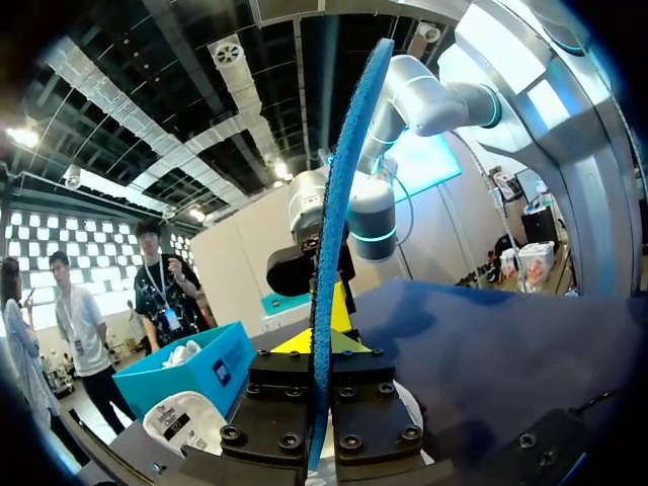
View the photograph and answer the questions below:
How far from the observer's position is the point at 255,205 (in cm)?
229.4

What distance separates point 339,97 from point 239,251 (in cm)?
422.9

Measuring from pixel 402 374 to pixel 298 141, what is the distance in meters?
6.34

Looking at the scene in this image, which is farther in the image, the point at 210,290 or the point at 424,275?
the point at 210,290

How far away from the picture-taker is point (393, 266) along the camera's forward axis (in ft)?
7.12

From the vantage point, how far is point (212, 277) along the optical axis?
7.829ft

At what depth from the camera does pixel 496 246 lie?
1900 mm

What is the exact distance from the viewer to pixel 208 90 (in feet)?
9.21

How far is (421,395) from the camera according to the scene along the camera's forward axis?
217mm

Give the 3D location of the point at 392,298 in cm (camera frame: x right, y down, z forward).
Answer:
(25.0, 17.8, 72.1)

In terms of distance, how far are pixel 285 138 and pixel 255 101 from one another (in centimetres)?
198.4

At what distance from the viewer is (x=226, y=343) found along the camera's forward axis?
0.47 m

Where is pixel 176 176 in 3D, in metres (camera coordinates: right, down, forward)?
(-4.216, -2.070, 4.916)

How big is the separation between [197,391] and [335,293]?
345 millimetres

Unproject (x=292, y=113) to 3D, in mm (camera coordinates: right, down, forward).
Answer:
(-744, -3322, 4523)

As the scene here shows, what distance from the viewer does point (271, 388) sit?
67 mm

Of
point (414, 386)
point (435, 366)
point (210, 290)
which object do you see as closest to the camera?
point (414, 386)

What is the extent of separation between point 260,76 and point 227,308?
13.377 feet

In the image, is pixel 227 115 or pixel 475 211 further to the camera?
pixel 227 115

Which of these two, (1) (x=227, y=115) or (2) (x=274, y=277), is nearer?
(2) (x=274, y=277)

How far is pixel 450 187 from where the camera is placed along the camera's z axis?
2.20 metres

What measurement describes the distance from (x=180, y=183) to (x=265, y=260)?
5.11 metres

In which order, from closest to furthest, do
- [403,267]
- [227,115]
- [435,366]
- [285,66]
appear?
[435,366], [403,267], [285,66], [227,115]
